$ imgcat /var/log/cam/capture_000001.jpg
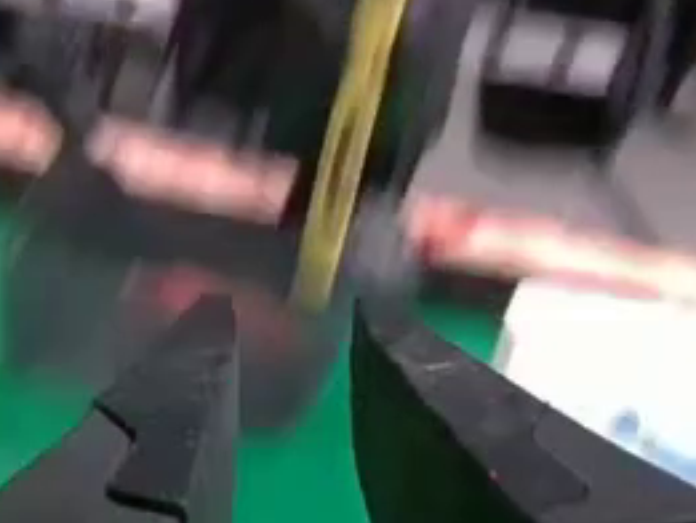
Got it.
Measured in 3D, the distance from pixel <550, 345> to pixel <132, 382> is 50.8 cm.
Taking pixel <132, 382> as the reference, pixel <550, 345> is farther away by 48.6 cm.
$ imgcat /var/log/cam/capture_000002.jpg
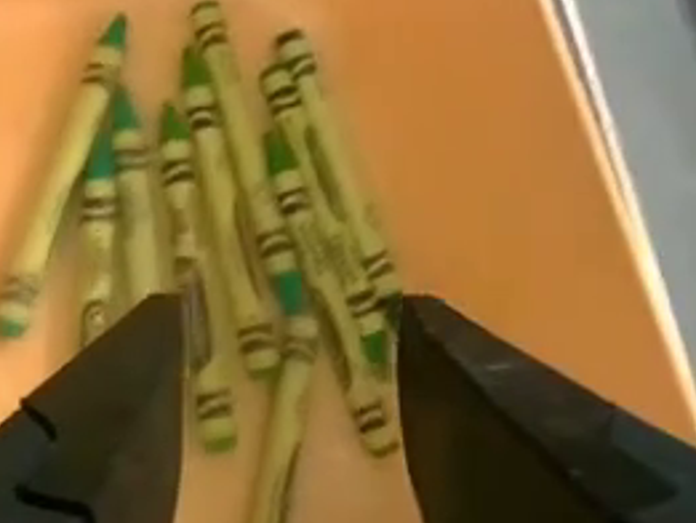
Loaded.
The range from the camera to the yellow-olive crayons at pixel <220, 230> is 22.5 cm.
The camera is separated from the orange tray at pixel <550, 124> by 19.9 cm.
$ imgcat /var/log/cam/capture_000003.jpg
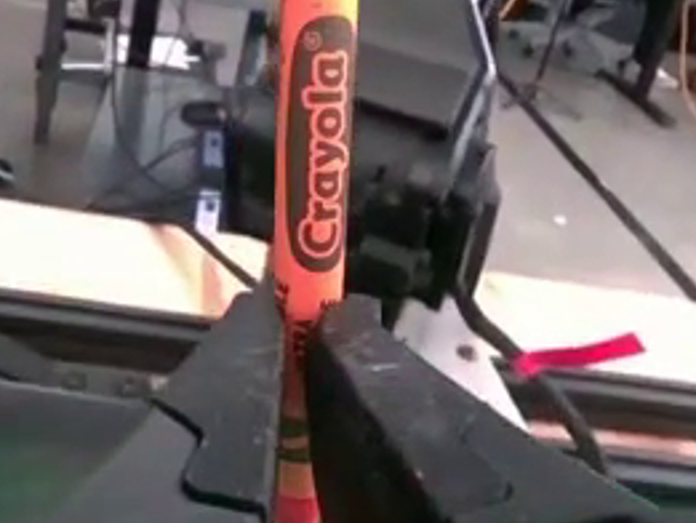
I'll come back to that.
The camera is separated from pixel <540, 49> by 422.0 cm.
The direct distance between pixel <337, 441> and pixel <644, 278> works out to 255.6 cm.
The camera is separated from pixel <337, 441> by 9.1 cm.
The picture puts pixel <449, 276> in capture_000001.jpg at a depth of 68.6 cm.
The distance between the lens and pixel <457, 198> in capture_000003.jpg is 26.8 cm.
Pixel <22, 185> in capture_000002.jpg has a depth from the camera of 21.1 cm.
